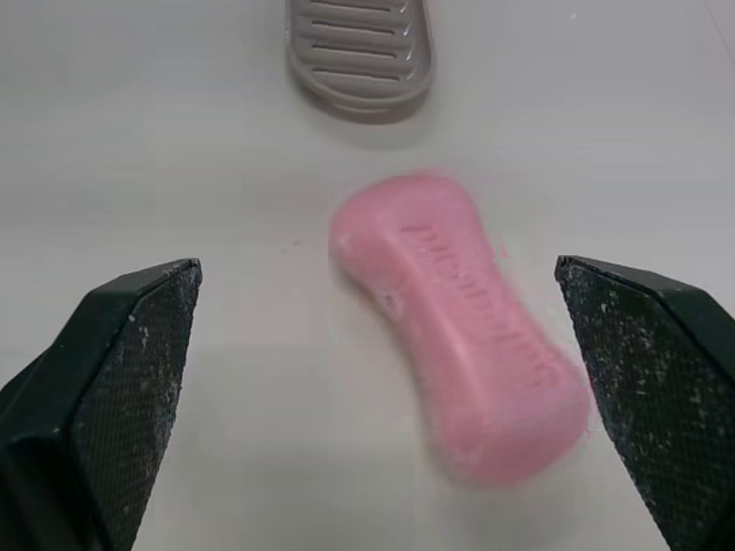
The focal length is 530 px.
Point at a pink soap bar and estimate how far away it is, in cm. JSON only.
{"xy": [504, 395], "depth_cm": 13.3}
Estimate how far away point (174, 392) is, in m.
0.09
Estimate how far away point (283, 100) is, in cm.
20.0
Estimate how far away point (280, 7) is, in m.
0.23
